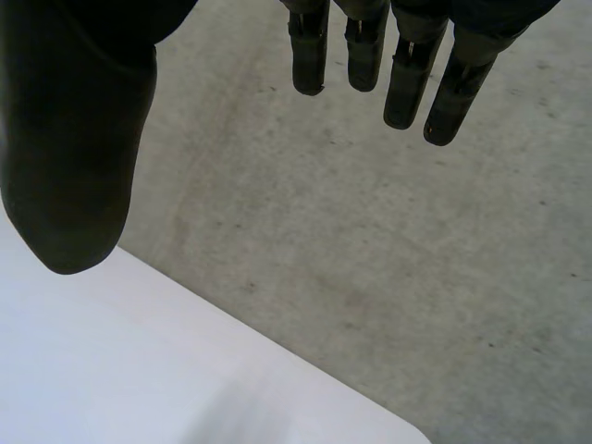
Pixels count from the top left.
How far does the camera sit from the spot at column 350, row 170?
about 657 millimetres
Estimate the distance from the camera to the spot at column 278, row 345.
about 717 millimetres
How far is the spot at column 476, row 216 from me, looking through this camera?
about 626 millimetres
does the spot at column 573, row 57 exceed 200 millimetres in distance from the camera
yes
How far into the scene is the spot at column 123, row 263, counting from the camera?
about 710 millimetres
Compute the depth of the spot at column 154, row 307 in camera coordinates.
about 624 millimetres
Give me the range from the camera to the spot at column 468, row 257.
about 637 millimetres
